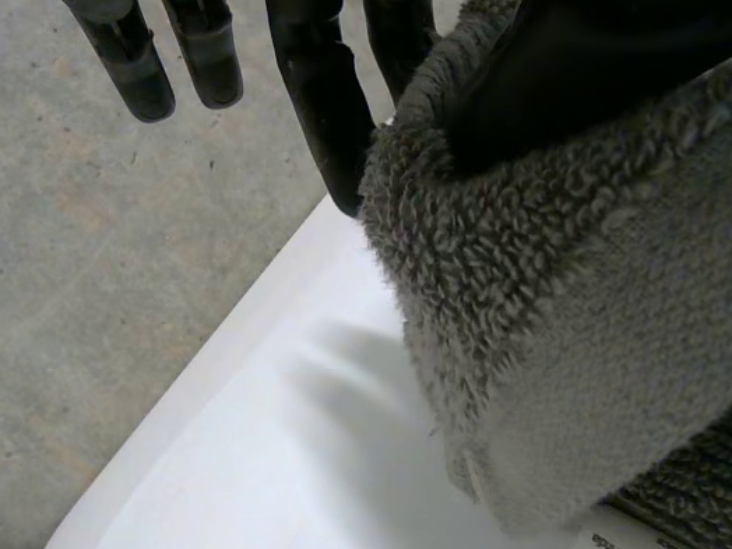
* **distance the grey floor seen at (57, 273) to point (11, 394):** 10.3 centimeters
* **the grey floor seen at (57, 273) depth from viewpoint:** 45.6 centimeters
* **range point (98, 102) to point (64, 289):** 15.9 centimeters
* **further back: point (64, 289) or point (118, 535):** point (64, 289)
